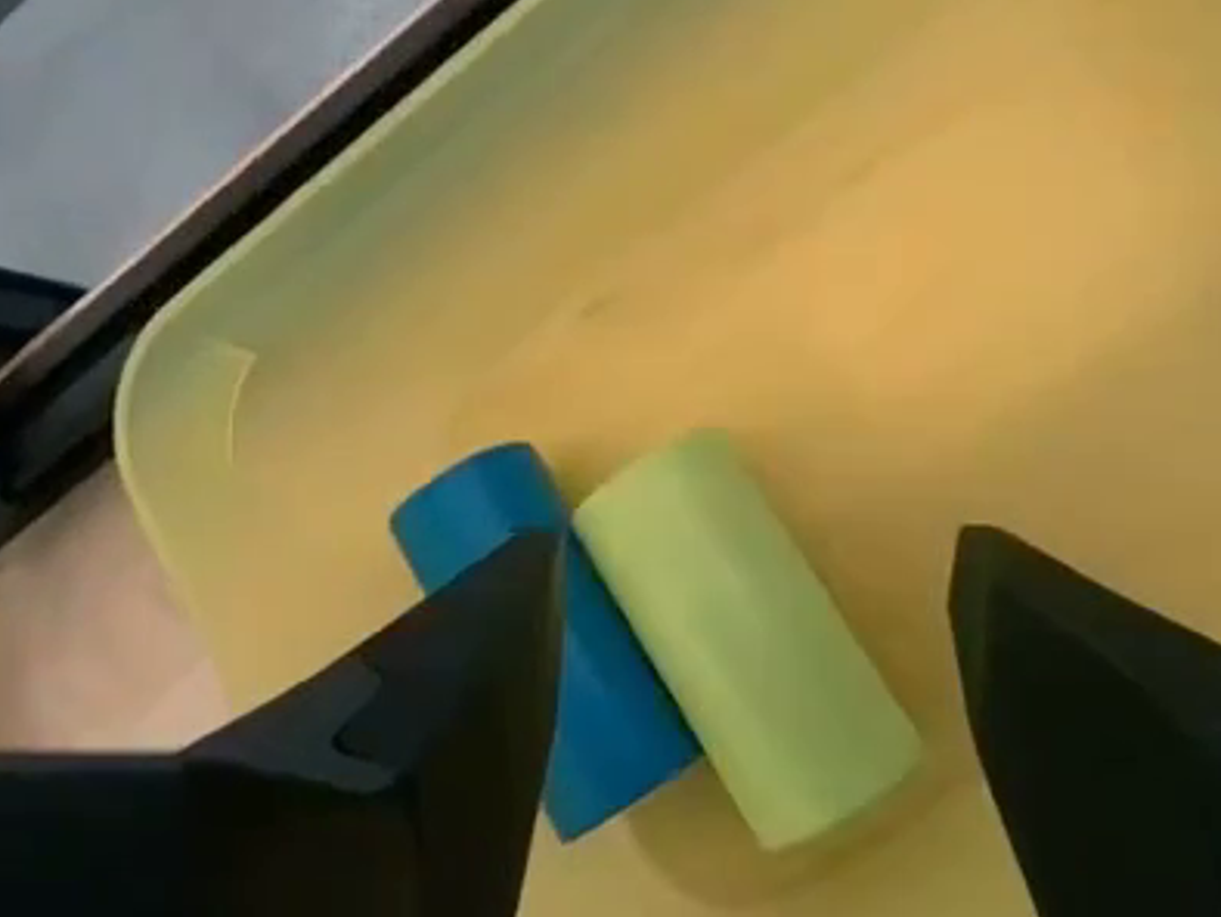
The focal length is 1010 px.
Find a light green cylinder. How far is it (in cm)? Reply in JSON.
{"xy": [797, 720], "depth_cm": 14.4}
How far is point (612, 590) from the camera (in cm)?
15.9
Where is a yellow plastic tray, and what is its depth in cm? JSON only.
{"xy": [996, 165], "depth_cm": 17.0}
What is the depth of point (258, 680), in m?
0.141
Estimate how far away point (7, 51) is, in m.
1.452
